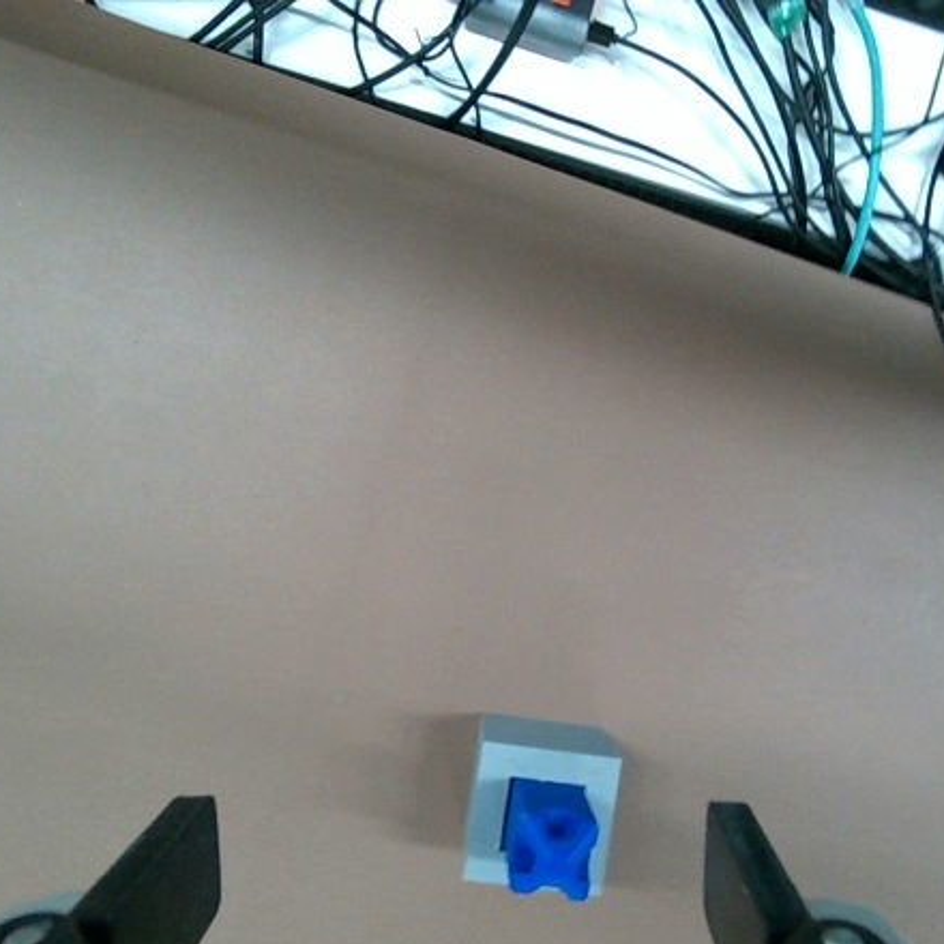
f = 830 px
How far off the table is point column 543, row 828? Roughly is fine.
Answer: approximately 138 millimetres
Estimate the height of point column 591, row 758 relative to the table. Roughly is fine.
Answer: approximately 80 millimetres
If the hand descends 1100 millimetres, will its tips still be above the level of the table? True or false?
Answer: false
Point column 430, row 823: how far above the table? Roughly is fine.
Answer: approximately 0 millimetres
